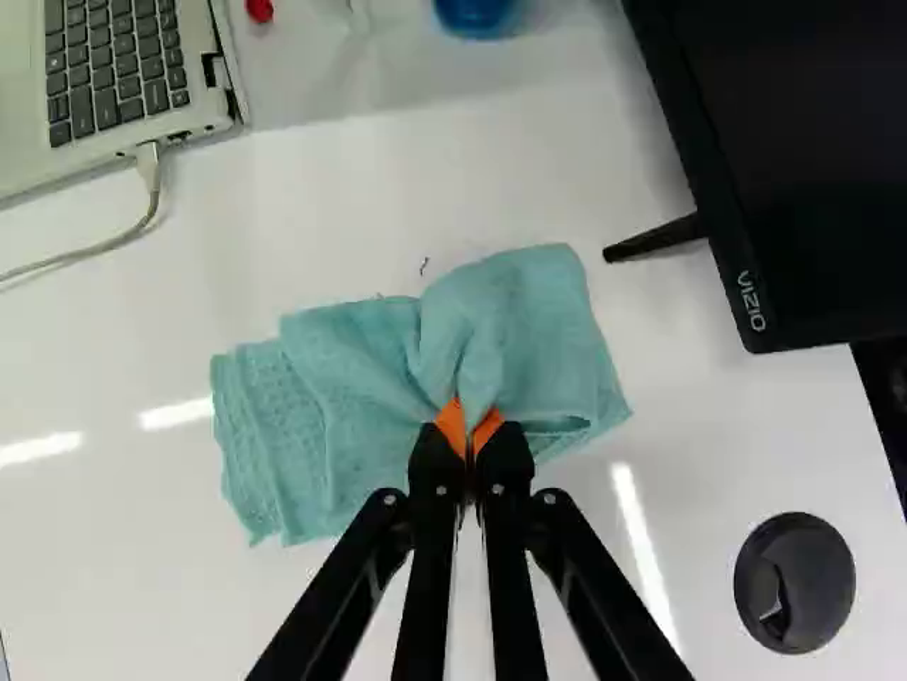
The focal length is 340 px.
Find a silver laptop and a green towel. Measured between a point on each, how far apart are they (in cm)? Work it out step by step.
Silver laptop: pixel (102, 77), depth ≈ 22.3 cm
Green towel: pixel (322, 405), depth ≈ 19.8 cm
Gap across the image ≈ 28.4 cm
Depth gap = 22.3 - 19.8 = 2.5 cm
Distance = √(gap across the image² + depth gap²) = √(28.4² + 2.5²) = 28.5 cm
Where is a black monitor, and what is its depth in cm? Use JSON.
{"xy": [782, 92], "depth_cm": 13.9}
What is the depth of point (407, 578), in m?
0.203
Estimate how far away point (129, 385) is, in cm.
21.3
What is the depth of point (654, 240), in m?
0.220
